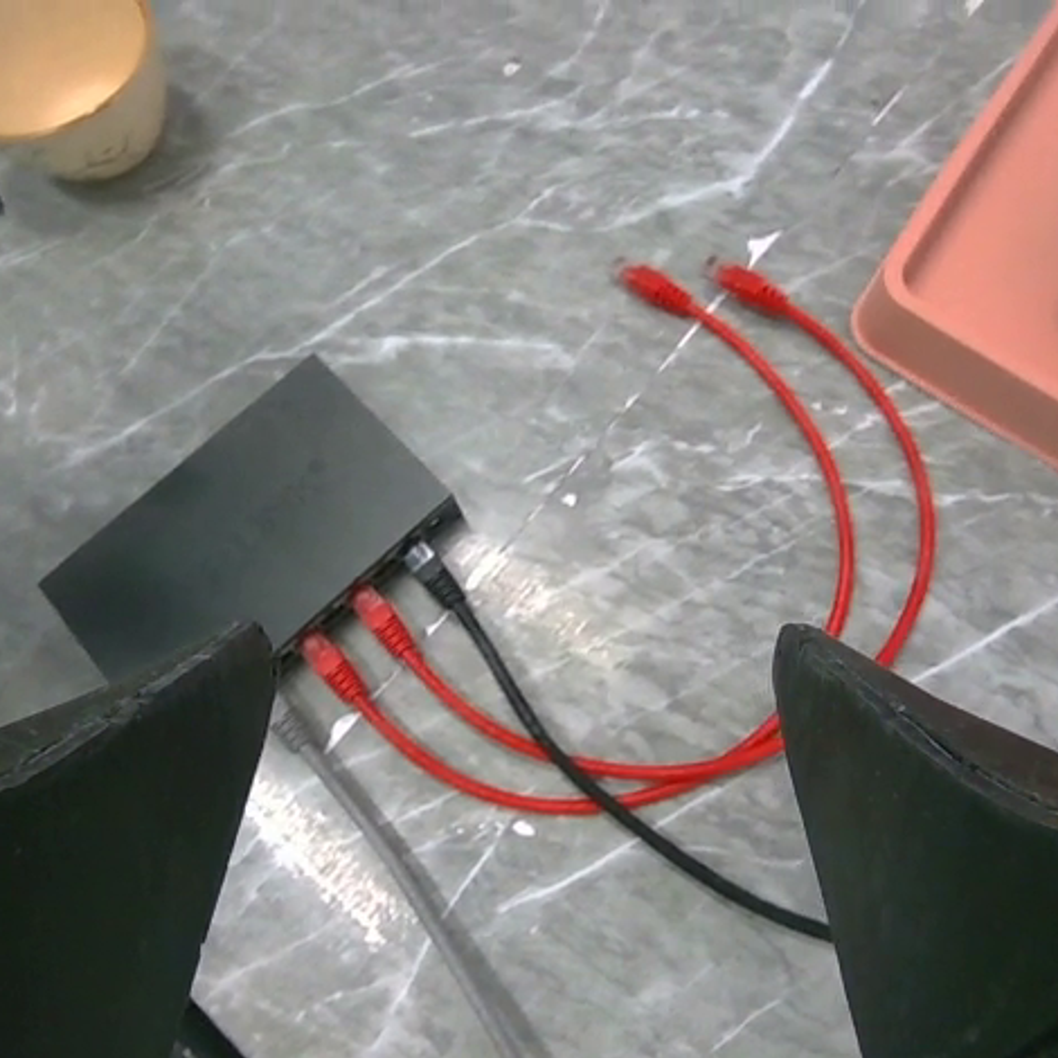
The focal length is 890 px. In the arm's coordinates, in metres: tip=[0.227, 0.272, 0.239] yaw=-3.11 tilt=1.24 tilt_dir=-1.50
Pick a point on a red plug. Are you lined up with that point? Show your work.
Red plug: at (377, 613)
Spot straight below the gripper: (599, 774)
Offset right in the image: about -0.091 m
Offset up in the image: about 0.065 m
Image right, in the arm's axes = (cos(yaw), sin(yaw)) = (cos(-3.11), sin(-3.11)) = (-1.000, -0.032)
Image up, in the arm's axes = (-sin(yaw), cos(yaw)) = (0.032, -1.000)
Move = offset right * image right + offset up * image up = -0.091 * (-1.000, -0.032) + 0.065 * (0.032, -1.000) = (0.093, -0.062) m
Target = tip + move = (0.227, 0.272) + (0.093, -0.062) = (0.320, 0.210) m
Distance to move = sqrt(0.093^2 + (-0.062)^2) = 0.112 m
Lined up (within 0.02 m)? 0.112 >= 0.02, so no
